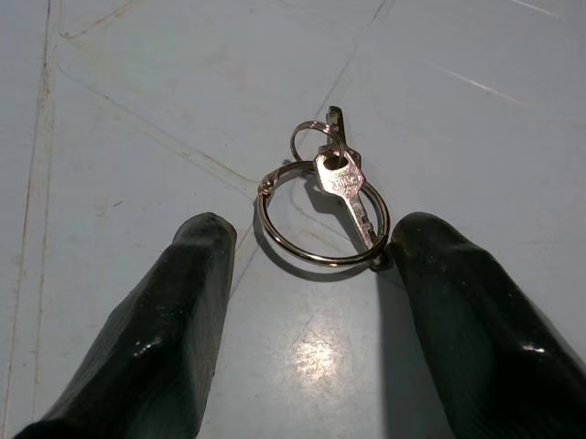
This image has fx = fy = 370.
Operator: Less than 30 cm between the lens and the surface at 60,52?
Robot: Yes
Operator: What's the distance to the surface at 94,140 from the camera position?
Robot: 12.5 cm
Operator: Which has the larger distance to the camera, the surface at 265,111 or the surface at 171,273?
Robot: The surface at 265,111
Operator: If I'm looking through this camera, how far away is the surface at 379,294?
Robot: 10.1 cm
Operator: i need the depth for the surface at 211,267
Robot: 8.1 cm
